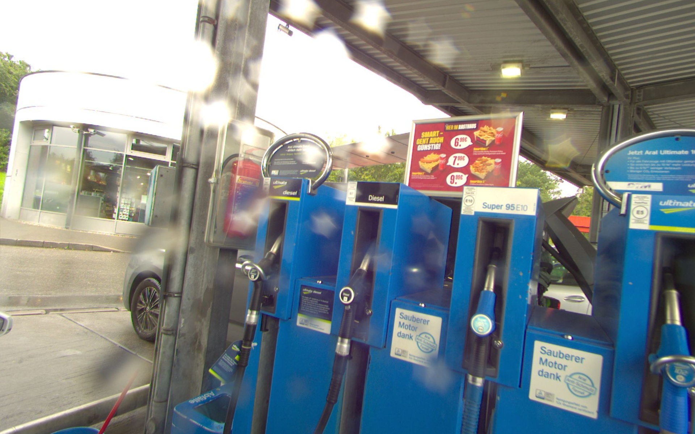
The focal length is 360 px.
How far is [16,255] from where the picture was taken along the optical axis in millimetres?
7669

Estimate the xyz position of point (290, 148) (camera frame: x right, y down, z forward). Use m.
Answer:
(-0.24, -0.32, 1.50)

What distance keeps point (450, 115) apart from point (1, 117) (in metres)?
45.0

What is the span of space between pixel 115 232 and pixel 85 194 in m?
2.08

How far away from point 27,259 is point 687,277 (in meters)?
11.2

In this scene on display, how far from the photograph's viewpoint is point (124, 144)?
1527cm

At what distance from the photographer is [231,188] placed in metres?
1.76

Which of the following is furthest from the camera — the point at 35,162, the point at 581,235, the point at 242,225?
the point at 35,162

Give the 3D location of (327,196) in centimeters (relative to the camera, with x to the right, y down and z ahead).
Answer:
(-8, -11, 139)

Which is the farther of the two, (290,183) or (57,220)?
(57,220)

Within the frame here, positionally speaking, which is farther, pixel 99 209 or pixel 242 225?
pixel 99 209

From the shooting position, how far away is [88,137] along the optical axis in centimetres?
1311

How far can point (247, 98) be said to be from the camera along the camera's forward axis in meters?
1.96

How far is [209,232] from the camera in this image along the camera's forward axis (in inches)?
78.3

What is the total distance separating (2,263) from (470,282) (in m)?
8.56

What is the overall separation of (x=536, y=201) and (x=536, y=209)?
204 mm

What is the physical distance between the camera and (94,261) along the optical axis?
8.32 m

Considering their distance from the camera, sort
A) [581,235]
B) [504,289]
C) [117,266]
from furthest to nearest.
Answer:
[117,266]
[504,289]
[581,235]

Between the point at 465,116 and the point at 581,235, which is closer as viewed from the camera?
the point at 465,116

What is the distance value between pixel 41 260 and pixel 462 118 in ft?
30.1

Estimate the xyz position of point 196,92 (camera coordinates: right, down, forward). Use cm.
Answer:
(-86, -73, 201)

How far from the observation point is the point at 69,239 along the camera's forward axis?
979 cm

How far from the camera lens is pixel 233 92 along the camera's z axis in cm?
199
